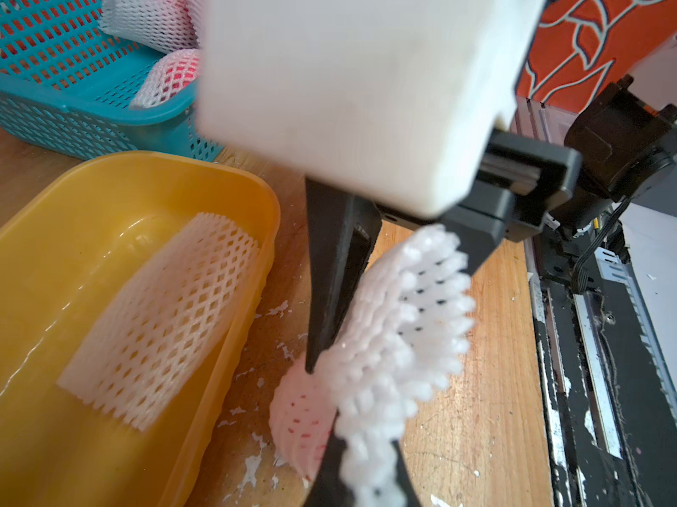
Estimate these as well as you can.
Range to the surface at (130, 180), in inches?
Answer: 9.6 in
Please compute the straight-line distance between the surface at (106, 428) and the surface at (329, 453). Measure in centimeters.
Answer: 17.6 cm
